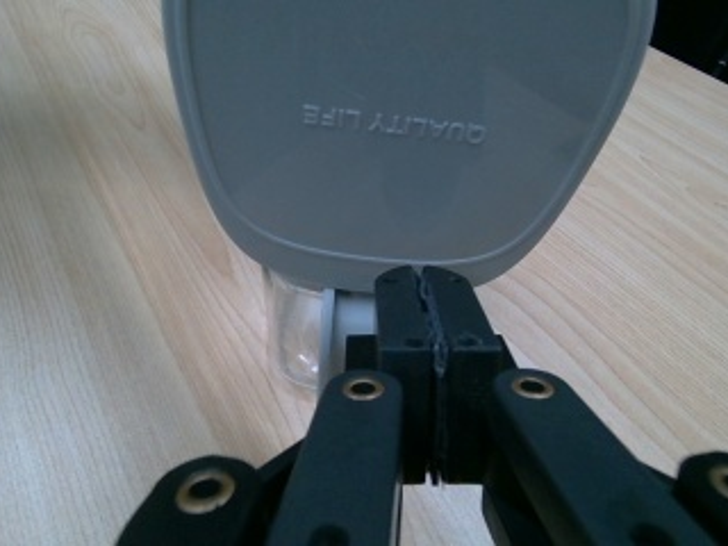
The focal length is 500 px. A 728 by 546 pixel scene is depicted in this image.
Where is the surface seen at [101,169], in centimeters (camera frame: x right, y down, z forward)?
(-15.3, -6.1, 29.2)

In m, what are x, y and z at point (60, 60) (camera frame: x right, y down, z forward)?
(-0.224, -0.157, 0.368)

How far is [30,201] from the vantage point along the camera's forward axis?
0.270 m

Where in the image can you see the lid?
[408,126]

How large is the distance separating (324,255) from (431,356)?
0.044 metres

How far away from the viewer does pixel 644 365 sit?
9.01 inches

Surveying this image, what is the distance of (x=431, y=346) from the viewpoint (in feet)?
0.266

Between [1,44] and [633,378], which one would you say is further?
[1,44]

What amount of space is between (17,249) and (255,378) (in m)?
0.142

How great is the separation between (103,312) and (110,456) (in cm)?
6.9

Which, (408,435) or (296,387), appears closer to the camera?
(408,435)

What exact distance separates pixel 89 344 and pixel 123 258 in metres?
0.051

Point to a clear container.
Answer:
(299, 331)

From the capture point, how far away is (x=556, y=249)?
0.909ft

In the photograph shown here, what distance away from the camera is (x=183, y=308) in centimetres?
23.2

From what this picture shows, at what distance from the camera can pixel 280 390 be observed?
0.208m

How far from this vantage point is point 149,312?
0.228m

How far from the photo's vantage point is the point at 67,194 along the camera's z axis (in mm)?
276

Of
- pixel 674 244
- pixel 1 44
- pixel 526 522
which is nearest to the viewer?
pixel 526 522
